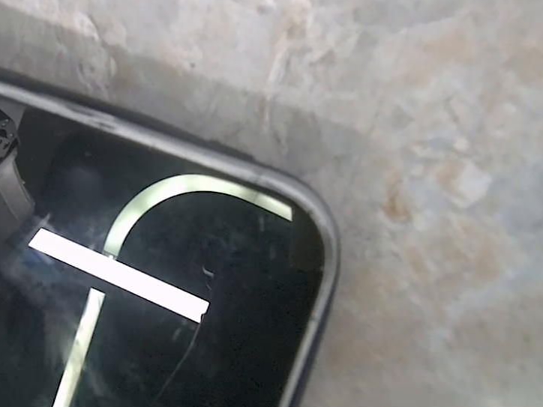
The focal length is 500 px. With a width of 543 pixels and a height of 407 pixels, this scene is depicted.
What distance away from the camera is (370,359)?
3.86 inches

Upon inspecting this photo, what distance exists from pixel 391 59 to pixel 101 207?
0.185 ft

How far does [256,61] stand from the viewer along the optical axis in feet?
0.32

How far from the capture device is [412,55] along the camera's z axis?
0.09 meters

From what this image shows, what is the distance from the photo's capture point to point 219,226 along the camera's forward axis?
0.280 ft

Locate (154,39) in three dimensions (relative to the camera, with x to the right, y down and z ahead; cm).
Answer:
(-2.4, -3.0, 9.8)

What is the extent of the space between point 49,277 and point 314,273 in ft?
0.16

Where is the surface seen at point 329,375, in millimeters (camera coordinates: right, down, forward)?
(10, 32, 99)

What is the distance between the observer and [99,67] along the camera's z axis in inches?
3.95

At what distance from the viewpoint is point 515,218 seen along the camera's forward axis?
93 mm

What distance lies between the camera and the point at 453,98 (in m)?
0.09

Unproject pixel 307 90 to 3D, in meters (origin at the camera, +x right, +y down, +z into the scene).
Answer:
(0.006, -0.019, 0.095)

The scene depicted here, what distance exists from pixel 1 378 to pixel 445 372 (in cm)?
8.6

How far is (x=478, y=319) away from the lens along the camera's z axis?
95 mm

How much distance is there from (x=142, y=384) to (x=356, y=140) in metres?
0.06

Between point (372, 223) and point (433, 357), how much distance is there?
0.03 metres

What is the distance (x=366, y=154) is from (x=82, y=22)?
0.201 ft

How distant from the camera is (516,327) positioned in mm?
94
